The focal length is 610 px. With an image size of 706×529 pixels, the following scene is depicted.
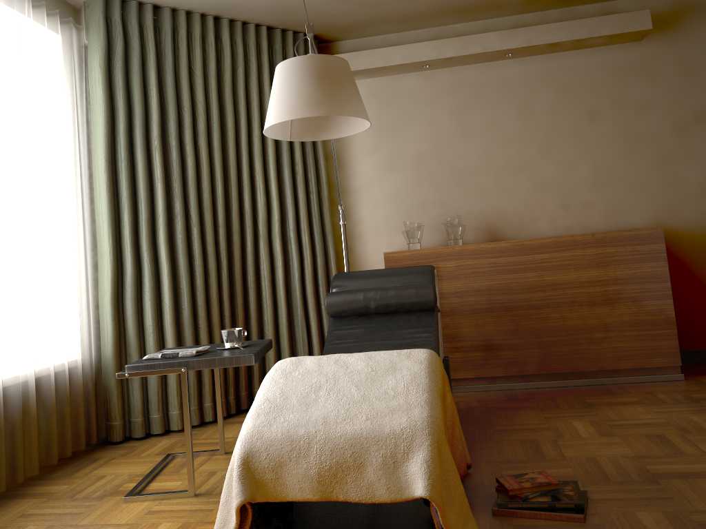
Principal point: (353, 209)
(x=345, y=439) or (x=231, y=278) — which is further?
(x=231, y=278)

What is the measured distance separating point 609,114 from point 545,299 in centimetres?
139

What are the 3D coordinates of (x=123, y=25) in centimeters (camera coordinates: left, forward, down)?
(133, 353, -107)

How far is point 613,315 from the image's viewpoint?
3611 mm

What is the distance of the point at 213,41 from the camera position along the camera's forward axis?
381cm

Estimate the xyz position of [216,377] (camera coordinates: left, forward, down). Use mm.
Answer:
(654, 2908, 800)

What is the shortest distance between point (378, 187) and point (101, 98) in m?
1.91

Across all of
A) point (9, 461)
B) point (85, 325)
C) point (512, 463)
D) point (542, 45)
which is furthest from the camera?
point (542, 45)

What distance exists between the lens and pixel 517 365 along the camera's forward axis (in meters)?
3.68

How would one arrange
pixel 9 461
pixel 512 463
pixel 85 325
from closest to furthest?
pixel 512 463 → pixel 9 461 → pixel 85 325

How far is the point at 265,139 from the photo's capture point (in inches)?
157

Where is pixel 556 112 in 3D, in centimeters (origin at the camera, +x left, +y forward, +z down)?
(-140, 418, -67)

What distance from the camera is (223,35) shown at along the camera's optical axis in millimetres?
3873

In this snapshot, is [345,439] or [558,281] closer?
[345,439]

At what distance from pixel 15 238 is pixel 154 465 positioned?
121cm

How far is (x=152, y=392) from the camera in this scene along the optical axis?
10.9 feet

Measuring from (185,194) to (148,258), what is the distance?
45 cm

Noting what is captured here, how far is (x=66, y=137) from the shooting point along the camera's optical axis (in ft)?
10.4

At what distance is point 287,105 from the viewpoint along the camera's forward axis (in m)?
2.37

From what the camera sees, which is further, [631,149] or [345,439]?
[631,149]

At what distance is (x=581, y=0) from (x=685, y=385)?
2522 mm

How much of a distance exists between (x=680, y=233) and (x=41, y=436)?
3.88 metres

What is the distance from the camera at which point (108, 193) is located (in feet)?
10.9
